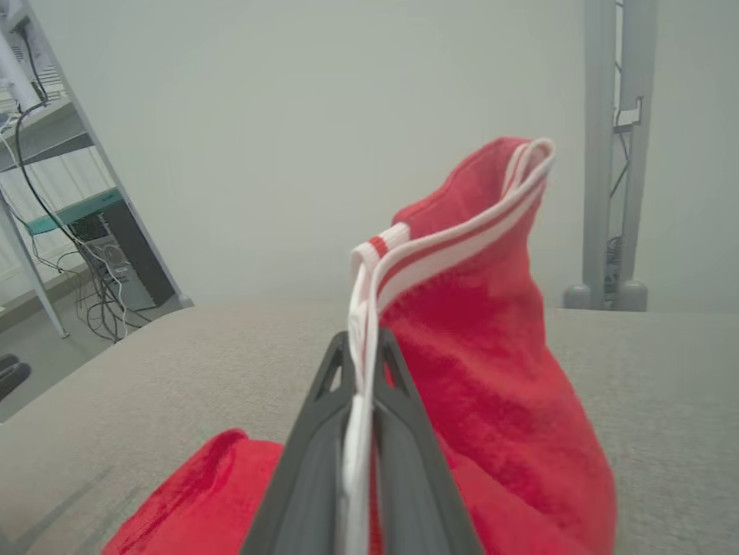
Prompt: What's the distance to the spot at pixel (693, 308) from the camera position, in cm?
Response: 58.0 cm.

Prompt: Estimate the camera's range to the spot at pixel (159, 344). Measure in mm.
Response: 551 mm.

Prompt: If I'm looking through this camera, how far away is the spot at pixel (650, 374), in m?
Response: 0.267 m.

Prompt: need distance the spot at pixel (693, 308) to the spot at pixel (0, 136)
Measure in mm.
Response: 1619 mm.

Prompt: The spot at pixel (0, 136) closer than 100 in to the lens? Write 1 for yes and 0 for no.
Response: 1

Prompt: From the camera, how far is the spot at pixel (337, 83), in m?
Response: 0.639 m.

